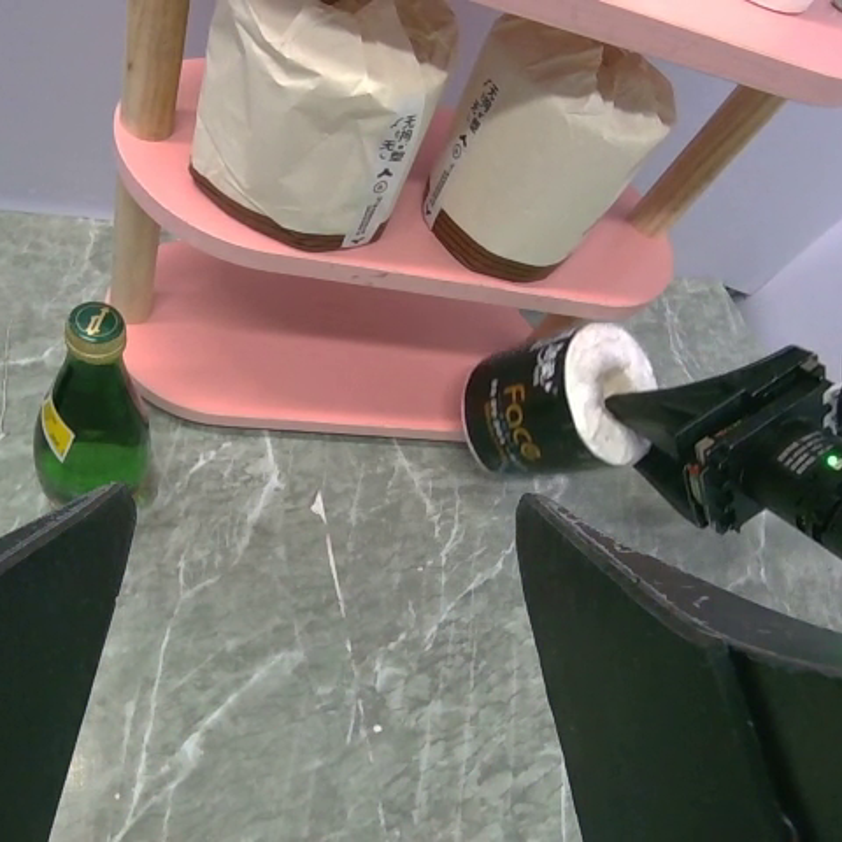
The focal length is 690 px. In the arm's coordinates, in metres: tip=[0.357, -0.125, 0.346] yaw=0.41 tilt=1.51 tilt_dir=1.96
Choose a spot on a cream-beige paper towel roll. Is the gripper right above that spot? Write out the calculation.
Cream-beige paper towel roll: pixel (321, 88)
Going straight down, the gripper lands at: (159, 761)
Offset right in the picture ≈ 0.000 m
Offset up in the picture ≈ 0.219 m
Picture right, in the arm's axes = (cos(yaw), sin(yaw)) = (cos(0.41), sin(0.41)) = (0.917, 0.399)
Picture up, in the arm's axes = (-sin(yaw), cos(yaw)) = (-0.399, 0.917)
Move = offset right × picture right + offset up × picture up = 0.000 × (0.917, 0.399) + 0.219 × (-0.399, 0.917) = (-0.087, 0.201) m
New position = tip + move = (0.357, -0.125) + (-0.087, 0.201) = (0.270, 0.076) m
Distance to move = √((-0.087)² + 0.201²) = 0.219 m
Lined up (within 0.02 m)? 0.219 ≥ 0.02, so no
